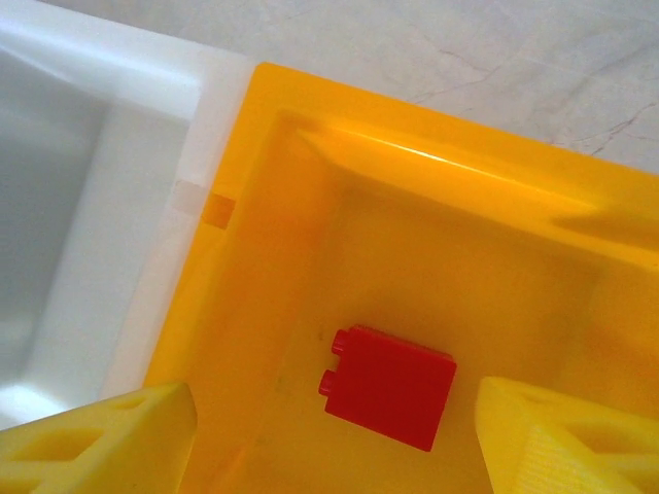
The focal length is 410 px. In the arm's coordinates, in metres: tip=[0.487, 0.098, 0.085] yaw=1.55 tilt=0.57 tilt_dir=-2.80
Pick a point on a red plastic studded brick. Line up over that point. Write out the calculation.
Red plastic studded brick: at (389, 383)
Going straight down, the gripper lands at: (362, 357)
Gap right in the picture ≈ 0.009 m
Gap up in the picture ≈ -0.009 m
Picture right, in the arm's axes = (cos(yaw), sin(yaw)) = (cos(1.55), sin(1.55)) = (0.021, 1.000)
Picture up, in the arm's axes = (-sin(yaw), cos(yaw)) = (-1.000, 0.021)
Move = gap right × picture right + gap up × picture up = 0.009 × (0.021, 1.000) + (-0.009) × (-1.000, 0.021) = (0.009, 0.009) m
New position = tip + move = (0.487, 0.098) + (0.009, 0.009) = (0.496, 0.107) m
Distance to move = √(0.009² + 0.009²) = 0.013 m
Lined up before moving (within 0.02 m)? 0.013 < 0.02, so yes
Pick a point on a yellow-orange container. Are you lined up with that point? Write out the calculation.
Yellow-orange container: at (497, 249)
Going straight down, the gripper lands at: (362, 357)
Gap right in the picture ≈ 0.049 m
Gap up in the picture ≈ 0.037 m
Picture right, in the arm's axes = (cos(yaw), sin(yaw)) = (cos(1.55), sin(1.55)) = (0.021, 1.000)
Picture up, in the arm's axes = (-sin(yaw), cos(yaw)) = (-1.000, 0.021)
Move = gap right × picture right + gap up × picture up = 0.049 × (0.021, 1.000) + 0.037 × (-1.000, 0.021) = (-0.036, 0.050) m
New position = tip + move = (0.487, 0.098) + (-0.036, 0.050) = (0.451, 0.148) m
Distance to move = √((-0.036)² + 0.050²) = 0.062 m
Lined up (within 0.02 m)? 0.062 ≥ 0.02, so no
